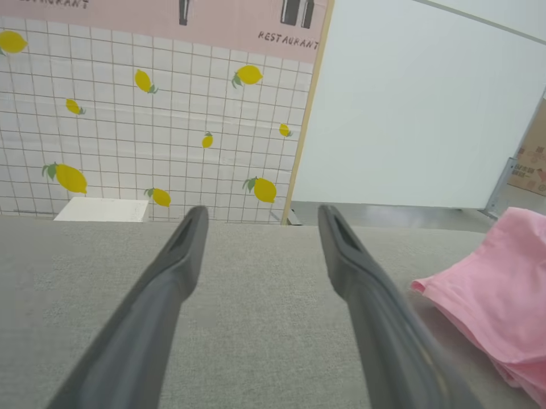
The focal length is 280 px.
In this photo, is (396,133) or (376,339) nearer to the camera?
(376,339)

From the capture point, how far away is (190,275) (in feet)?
0.270

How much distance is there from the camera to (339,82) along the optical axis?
3.130 feet

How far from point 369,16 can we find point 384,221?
841mm

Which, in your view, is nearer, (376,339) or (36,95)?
(376,339)

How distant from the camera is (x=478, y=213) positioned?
4.869 feet

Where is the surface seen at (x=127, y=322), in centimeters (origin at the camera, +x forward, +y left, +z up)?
(6.0, 3.2, -2.6)

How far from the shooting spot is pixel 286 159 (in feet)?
2.935

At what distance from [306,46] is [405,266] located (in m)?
0.643

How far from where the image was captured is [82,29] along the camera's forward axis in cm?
60.0

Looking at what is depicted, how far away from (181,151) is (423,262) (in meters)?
0.669

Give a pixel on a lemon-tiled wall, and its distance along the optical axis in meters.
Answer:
[59,113], 0.670 meters

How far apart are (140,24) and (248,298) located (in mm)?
708

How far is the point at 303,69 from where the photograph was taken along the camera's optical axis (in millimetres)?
778

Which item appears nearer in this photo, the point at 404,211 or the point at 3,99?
the point at 3,99

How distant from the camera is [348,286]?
81mm

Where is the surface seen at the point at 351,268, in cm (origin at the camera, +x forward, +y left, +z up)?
(7.9, -2.2, -1.8)

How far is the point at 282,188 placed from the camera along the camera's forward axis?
941 mm
